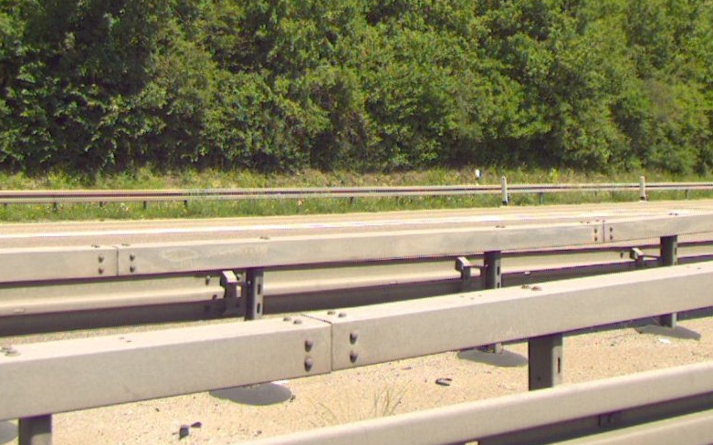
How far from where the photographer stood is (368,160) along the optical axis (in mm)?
36454

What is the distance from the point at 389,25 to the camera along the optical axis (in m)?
37.8

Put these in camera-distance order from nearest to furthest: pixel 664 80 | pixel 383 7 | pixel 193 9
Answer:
pixel 193 9 → pixel 383 7 → pixel 664 80

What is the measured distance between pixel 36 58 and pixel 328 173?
1231cm

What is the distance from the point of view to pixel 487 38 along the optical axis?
140 feet

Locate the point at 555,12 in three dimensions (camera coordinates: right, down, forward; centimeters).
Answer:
(955, -984, 4442)

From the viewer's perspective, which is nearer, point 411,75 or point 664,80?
point 411,75

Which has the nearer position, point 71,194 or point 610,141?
point 71,194

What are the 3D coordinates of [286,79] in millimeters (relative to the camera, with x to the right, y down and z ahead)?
(-2582, -4991, 32344)

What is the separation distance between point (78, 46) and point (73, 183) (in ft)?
13.3

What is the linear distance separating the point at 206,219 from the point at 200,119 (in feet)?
32.2

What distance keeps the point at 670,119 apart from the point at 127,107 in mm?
34703

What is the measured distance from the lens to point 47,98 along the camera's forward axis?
1048 inches

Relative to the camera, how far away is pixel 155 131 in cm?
2943

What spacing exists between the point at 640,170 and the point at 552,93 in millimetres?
9482

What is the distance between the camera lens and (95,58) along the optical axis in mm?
26670

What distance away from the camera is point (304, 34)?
34.4 metres

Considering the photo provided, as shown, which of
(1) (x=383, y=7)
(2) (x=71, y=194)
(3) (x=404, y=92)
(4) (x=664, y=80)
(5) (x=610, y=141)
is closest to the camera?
(2) (x=71, y=194)

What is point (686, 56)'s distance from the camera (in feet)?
188

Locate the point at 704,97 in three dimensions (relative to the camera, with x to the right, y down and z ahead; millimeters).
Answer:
(20223, -7218, 55514)

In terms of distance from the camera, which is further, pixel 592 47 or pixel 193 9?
pixel 592 47

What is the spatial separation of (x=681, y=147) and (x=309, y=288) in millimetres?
50774

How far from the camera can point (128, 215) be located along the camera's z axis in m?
22.3
